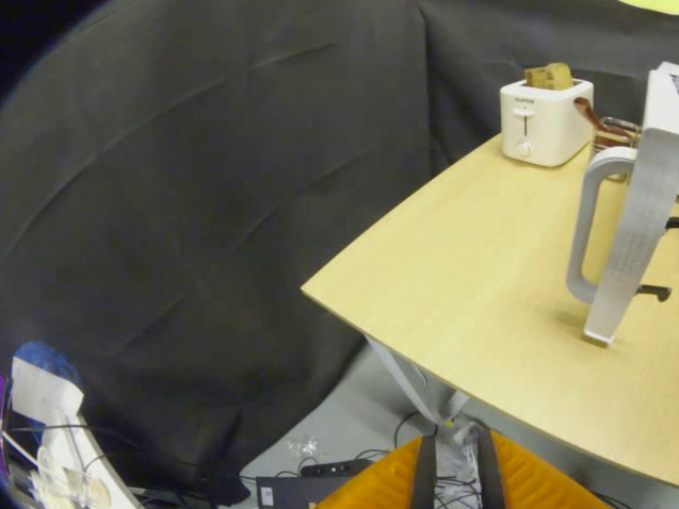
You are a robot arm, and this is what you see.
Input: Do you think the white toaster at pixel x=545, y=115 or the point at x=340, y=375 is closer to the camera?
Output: The white toaster at pixel x=545, y=115 is closest.
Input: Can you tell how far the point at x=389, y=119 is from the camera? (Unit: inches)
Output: 33.4in from the camera.
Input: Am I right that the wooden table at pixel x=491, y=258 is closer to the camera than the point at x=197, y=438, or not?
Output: Yes.
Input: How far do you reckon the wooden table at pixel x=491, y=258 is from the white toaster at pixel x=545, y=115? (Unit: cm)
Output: Roughly 31.6cm.
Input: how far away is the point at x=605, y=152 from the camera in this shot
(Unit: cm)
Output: I'd estimate 16.4cm.
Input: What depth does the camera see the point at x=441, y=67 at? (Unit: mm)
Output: Depth: 860mm.
